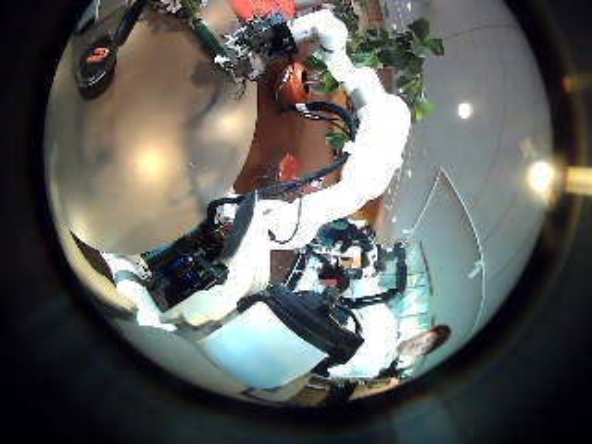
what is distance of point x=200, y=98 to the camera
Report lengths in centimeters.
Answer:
35.6cm
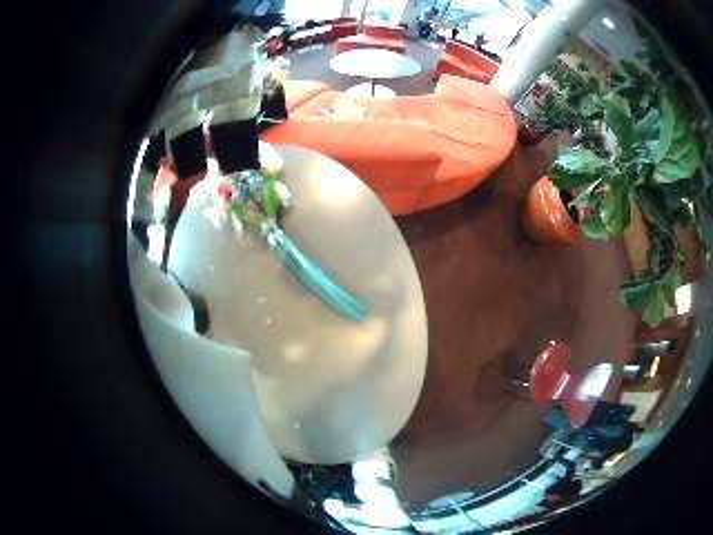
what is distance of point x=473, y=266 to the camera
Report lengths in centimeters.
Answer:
127.2cm
